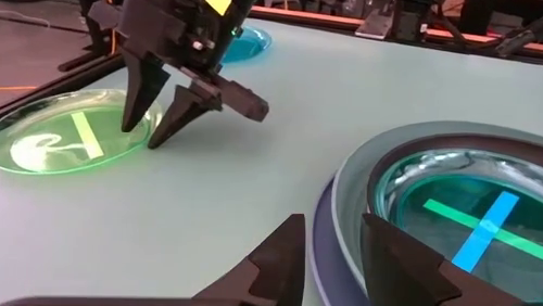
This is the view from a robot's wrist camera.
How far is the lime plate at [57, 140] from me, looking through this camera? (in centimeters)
36.1 centimeters
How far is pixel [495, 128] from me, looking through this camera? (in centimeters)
29.1 centimeters
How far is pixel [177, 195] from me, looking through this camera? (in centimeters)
29.4 centimeters
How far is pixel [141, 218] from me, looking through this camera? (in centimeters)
27.4 centimeters
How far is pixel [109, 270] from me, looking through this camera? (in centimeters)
23.7 centimeters
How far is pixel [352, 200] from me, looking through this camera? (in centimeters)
24.3 centimeters
